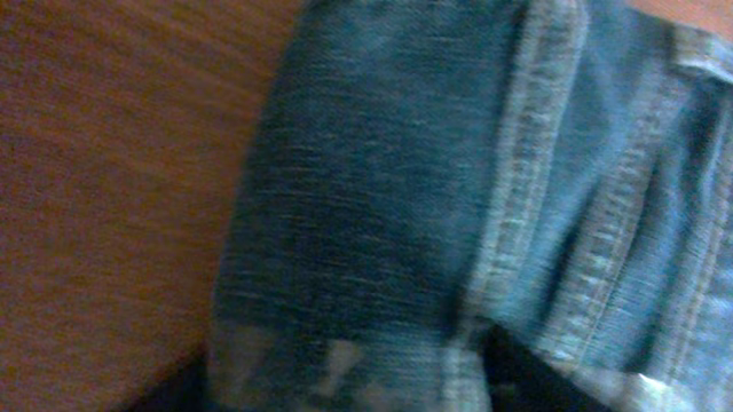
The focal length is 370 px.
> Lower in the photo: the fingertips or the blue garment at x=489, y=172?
the fingertips
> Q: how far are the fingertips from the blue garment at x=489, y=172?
64 mm
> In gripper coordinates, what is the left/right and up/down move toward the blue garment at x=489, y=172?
right by 39 mm; up by 30 mm
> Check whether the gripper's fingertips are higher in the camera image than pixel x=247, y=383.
yes
